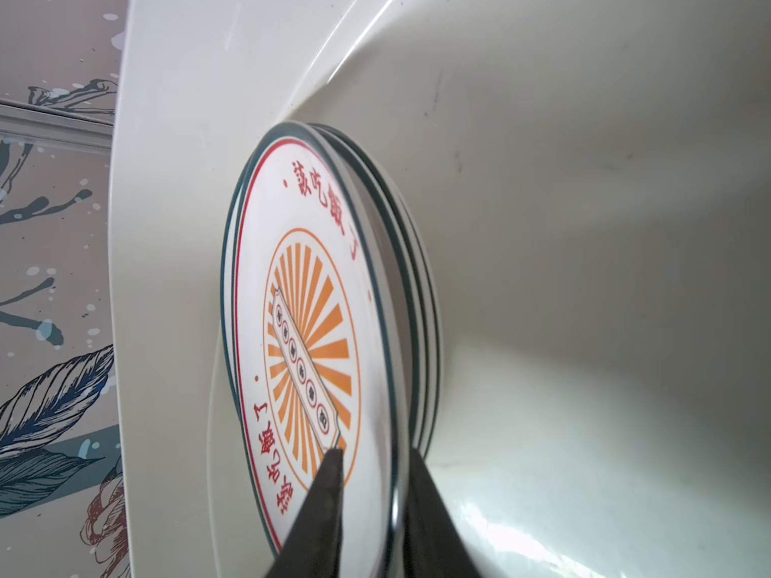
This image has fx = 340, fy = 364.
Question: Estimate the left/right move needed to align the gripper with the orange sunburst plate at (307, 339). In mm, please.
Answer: left: 27

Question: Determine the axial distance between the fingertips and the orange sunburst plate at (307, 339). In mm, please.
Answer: 64

